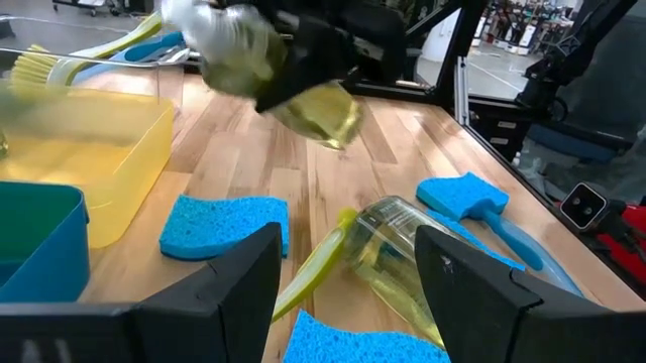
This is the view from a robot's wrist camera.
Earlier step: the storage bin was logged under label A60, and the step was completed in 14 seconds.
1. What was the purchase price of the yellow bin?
The photo cannot show its price.
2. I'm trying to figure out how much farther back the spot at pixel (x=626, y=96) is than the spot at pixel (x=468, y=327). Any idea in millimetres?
1484 mm.
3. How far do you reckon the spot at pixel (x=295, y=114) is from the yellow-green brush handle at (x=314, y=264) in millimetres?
129 mm.
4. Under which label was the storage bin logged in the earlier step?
Label A60.
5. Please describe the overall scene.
A wooden work surface holds cleaning items, plastic bins and a clear bottle-like object containing yellowish liquid. Black gripper fingers are visible at the lower edge, and another dark gripper above appears blurred as it holds a similar clear object. A cluttered indoor workspace can be seen in the background.
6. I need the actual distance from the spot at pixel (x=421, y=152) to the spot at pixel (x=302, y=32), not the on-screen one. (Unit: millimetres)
371 mm.
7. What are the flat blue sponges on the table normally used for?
Cleaning and wiping surfaces.
